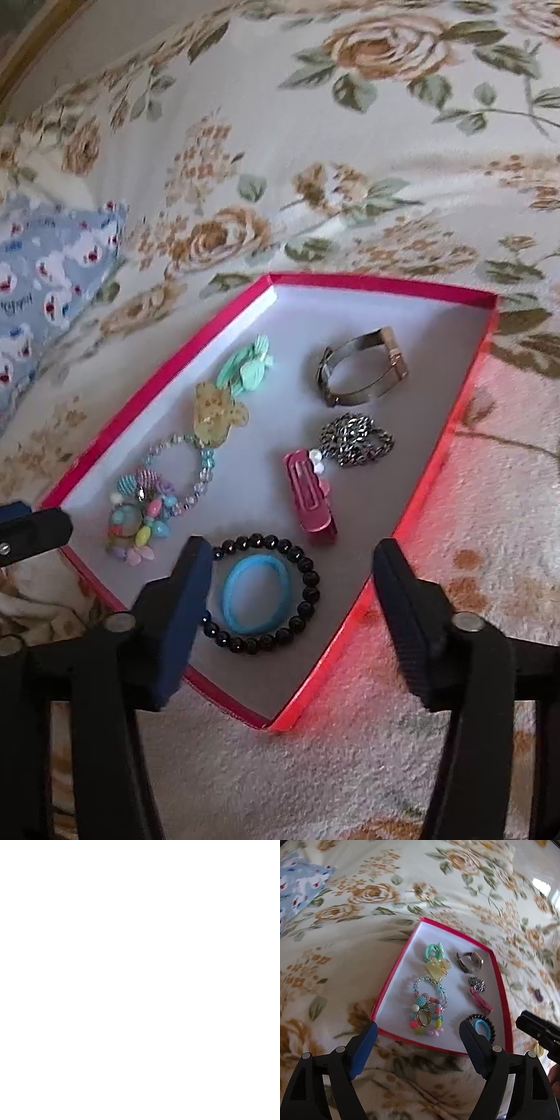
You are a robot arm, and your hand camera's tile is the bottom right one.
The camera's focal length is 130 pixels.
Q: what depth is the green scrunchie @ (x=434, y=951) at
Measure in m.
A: 0.272
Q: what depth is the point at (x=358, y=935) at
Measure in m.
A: 0.278
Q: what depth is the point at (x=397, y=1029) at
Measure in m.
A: 0.167
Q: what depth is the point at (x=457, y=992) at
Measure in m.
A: 0.236
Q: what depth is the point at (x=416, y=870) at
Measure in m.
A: 0.383
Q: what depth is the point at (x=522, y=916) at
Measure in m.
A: 0.516
